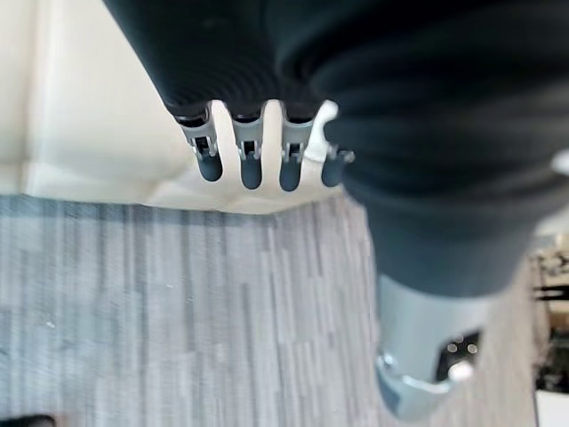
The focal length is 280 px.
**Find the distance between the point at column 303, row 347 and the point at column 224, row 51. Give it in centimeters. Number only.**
104.7

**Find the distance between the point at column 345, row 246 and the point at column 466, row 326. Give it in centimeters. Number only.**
125.3

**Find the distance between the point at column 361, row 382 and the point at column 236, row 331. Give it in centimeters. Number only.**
77.1

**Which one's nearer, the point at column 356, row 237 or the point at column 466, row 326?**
point at column 466, row 326

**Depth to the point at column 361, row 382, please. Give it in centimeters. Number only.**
126.1

